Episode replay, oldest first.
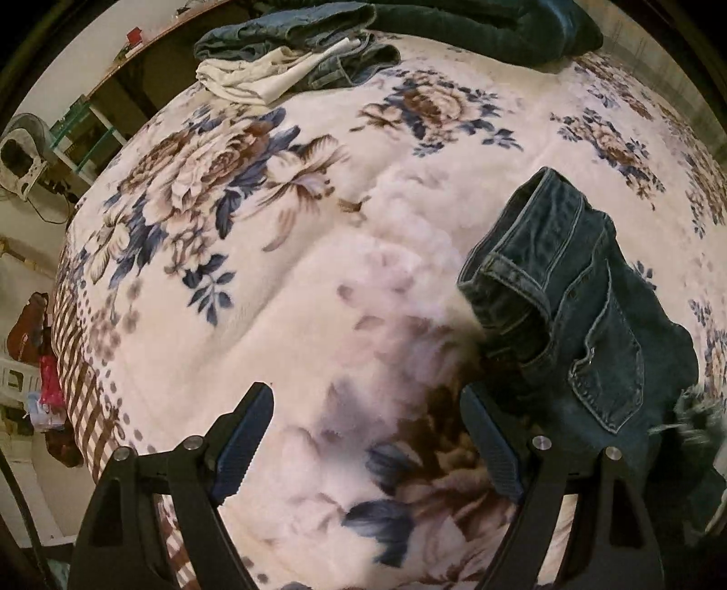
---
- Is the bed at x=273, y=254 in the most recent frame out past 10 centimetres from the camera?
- Yep
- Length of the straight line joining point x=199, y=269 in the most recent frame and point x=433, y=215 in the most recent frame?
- Straight line: 21.0 centimetres.
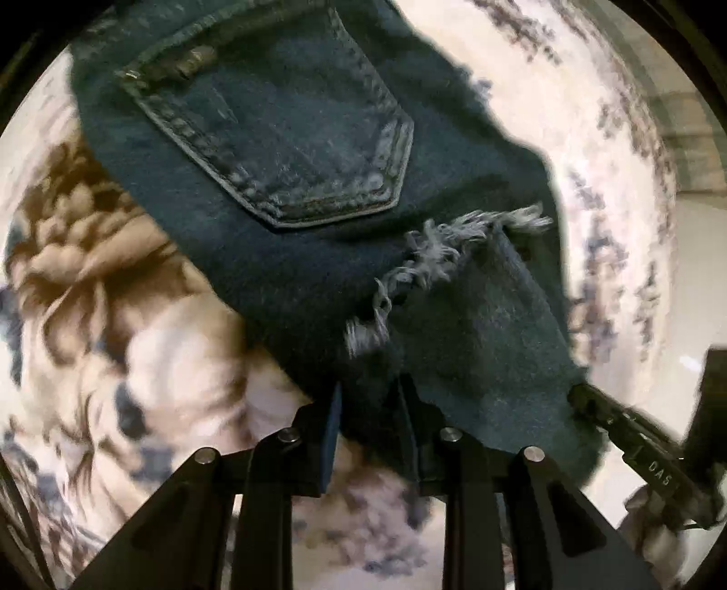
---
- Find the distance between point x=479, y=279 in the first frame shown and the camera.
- It's roughly 13.3 centimetres from the lens.
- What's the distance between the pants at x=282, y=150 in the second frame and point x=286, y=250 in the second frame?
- Roughly 4.7 centimetres.
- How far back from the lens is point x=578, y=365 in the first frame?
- I'd say 12.7 centimetres.
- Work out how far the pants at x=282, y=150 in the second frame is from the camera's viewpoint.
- Roughly 10.6 centimetres.
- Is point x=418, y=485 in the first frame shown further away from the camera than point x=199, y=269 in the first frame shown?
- Nope
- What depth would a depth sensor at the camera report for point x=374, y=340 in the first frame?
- About 19.3 centimetres from the camera.
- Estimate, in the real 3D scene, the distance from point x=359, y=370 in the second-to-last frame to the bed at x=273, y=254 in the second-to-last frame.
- approx 11.4 centimetres
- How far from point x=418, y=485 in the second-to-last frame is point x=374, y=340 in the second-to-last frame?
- About 10.7 centimetres apart.
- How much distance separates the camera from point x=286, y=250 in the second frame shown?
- The camera is 11.1 centimetres from point x=286, y=250 in the second frame shown.
